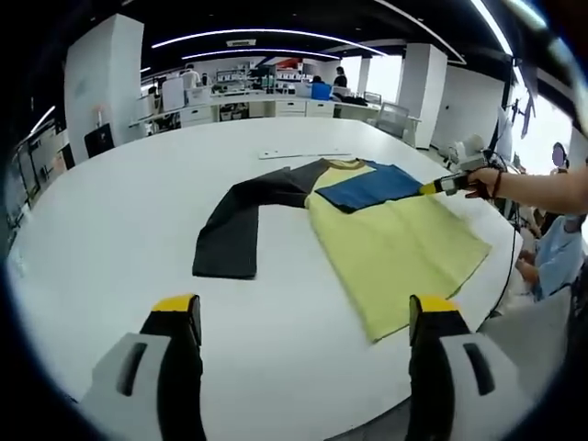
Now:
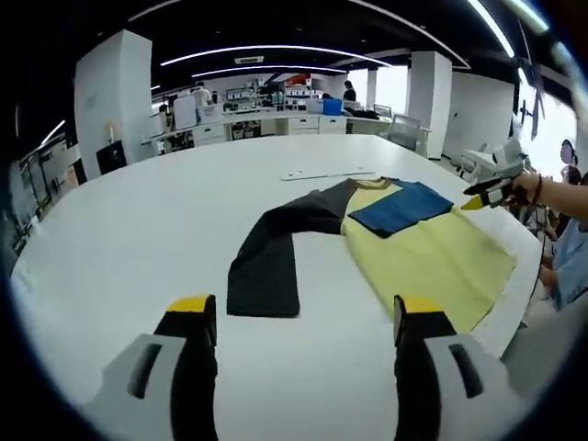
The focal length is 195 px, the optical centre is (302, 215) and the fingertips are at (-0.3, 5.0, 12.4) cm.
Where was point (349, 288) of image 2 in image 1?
[308, 258]
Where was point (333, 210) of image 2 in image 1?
[300, 186]
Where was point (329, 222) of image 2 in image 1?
[294, 197]
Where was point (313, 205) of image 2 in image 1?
[281, 180]
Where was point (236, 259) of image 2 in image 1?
[205, 227]
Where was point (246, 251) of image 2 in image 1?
[215, 219]
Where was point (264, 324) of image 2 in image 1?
[225, 286]
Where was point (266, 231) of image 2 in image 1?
[234, 202]
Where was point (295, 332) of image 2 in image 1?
[251, 293]
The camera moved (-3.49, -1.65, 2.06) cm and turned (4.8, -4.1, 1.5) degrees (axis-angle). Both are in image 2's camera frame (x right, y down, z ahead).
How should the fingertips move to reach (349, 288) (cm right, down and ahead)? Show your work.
In image 1: (308, 258)
Lens distortion: too large to triangulate
Depth ~ 23.2 cm
Right of the camera ~ 6.0 cm
Down from the camera ~ 9.3 cm
From the fingertips = (right, down, depth) - fingertips = (6.0, 9.3, 23.2) - (-0.3, 5.0, 12.4) = (6.3, 4.3, 10.8) cm
Would the fingertips close on that exact spot? no
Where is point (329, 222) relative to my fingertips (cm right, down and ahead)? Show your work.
In image 1: (294, 197)
Lens distortion: small
Corrected for the turn = (294, 197) rotated by (-4.8, 4.1, -1.5) degrees = (308, 213)
Parallax in x = 308 - 329 = -21 px
Pixels from centre = 308 - 302 = 6 px
Depth = (focal length * move right - pixels from centre * move ahead) / parallax = (195 * (-3.49) - 6 * 2.06) / (-21) = (-680.55 - 12.36) / (-21) = -692.91 / (-21) = 33.0 cm
Right of the camera = (x - centre x) * depth / focal length = (329 - 302) * 33.0 / 195 = 4.6 cm
Down from the camera = (y - centre y) * depth / focal length = (222 - 215) * 33.0 / 195 = 1.2 cm
From the fingertips = (right, down, depth) - fingertips = (4.6, 1.2, 33.0) - (-0.3, 5.0, 12.4) = (4.9, -3.8, 20.6) cm
Would the fingertips close on that exact spot? no
